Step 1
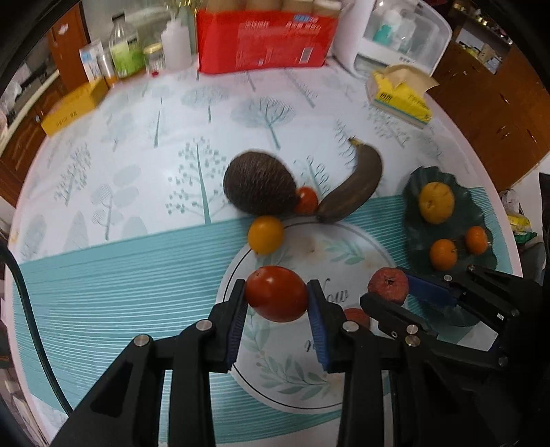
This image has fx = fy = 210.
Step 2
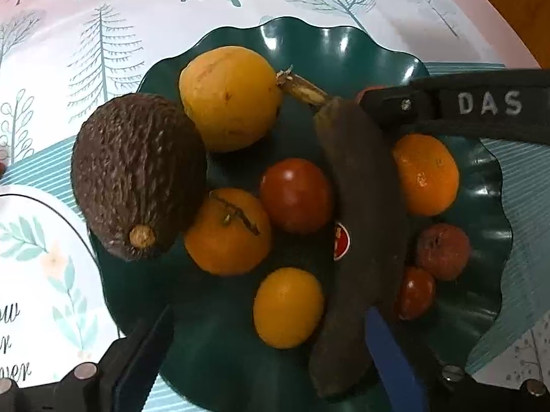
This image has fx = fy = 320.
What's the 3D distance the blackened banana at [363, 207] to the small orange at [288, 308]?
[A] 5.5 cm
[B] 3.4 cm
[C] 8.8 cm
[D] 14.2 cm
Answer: A
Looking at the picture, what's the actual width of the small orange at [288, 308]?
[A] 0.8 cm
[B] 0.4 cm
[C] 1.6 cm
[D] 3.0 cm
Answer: D
